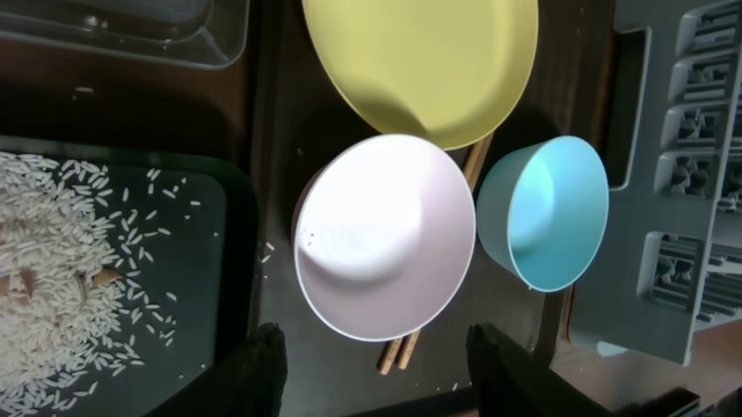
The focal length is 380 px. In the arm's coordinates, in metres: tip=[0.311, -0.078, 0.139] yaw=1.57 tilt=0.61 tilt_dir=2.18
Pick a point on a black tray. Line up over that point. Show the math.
Black tray: at (202, 266)
Spot straight below the gripper: (266, 253)
Offset right in the picture ≈ -0.026 m
Offset up in the picture ≈ -0.013 m
Picture right, in the arm's axes = (cos(yaw), sin(yaw)) = (cos(1.57), sin(1.57)) = (0.001, 1.000)
Picture up, in the arm's axes = (-sin(yaw), cos(yaw)) = (-1.000, 0.001)
Move = offset right × picture right + offset up × picture up = -0.026 × (0.001, 1.000) + (-0.013) × (-1.000, 0.001) = (0.013, -0.026) m
New position = tip + move = (0.311, -0.078) + (0.013, -0.026) = (0.324, -0.104) m
Length of the move = √(0.013² + (-0.026)²) = 0.029 m
Lined up before the move (within 0.02 m)? 0.029 ≥ 0.02, so no
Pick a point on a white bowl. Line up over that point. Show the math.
White bowl: at (385, 232)
Spot straight below the gripper: (266, 253)
Offset right in the picture ≈ 0.090 m
Offset up in the picture ≈ -0.002 m
Picture right, in the arm's axes = (cos(yaw), sin(yaw)) = (cos(1.57), sin(1.57)) = (0.001, 1.000)
Picture up, in the arm's axes = (-sin(yaw), cos(yaw)) = (-1.000, 0.001)
Move = offset right × picture right + offset up × picture up = 0.090 × (0.001, 1.000) + (-0.002) × (-1.000, 0.001) = (0.002, 0.090) m
New position = tip + move = (0.311, -0.078) + (0.002, 0.090) = (0.313, 0.012) m
Length of the move = √(0.002² + 0.090²) = 0.090 m
Lined up before the move (within 0.02 m)? 0.090 ≥ 0.02, so no
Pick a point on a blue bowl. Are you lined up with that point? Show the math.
Blue bowl: at (542, 203)
Spot straight below the gripper: (266, 253)
Offset right in the picture ≈ 0.250 m
Offset up in the picture ≈ 0.011 m
Picture right, in the arm's axes = (cos(yaw), sin(yaw)) = (cos(1.57), sin(1.57)) = (0.001, 1.000)
Picture up, in the arm's axes = (-sin(yaw), cos(yaw)) = (-1.000, 0.001)
Move = offset right × picture right + offset up × picture up = 0.250 × (0.001, 1.000) + 0.011 × (-1.000, 0.001) = (-0.011, 0.250) m
New position = tip + move = (0.311, -0.078) + (-0.011, 0.250) = (0.300, 0.172) m
Length of the move = √((-0.011)² + 0.250²) = 0.250 m
Lined up (within 0.02 m)? 0.250 ≥ 0.02, so no
